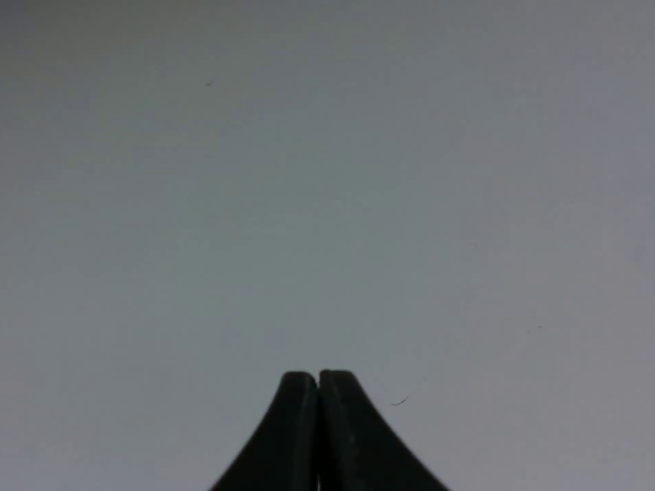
From the surface at 205,390 to the surface at 456,255 it is 35 centimeters.
From where the picture was taken, the surface at 387,135 is about 80 centimeters away.
distance from the surface at 453,46 to the surface at 460,345 is roughly 39 centimeters
Depth-wise, of the surface at 460,345 and the surface at 39,76, the nearer is the surface at 460,345.
In this image, the depth of the surface at 453,46 is roughly 82 centimeters.
From the viewpoint of this photo, the surface at 456,255 is 75 centimeters away.
